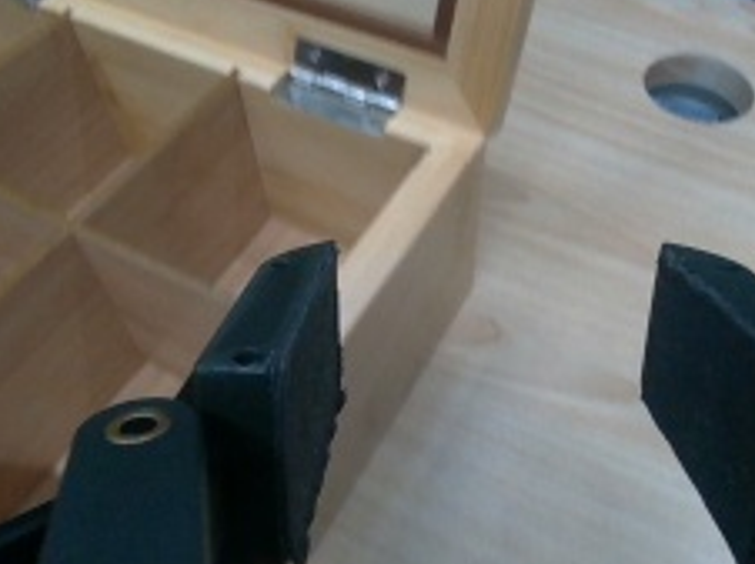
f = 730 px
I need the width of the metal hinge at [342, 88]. 0.7 inches
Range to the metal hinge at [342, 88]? 8.5 inches
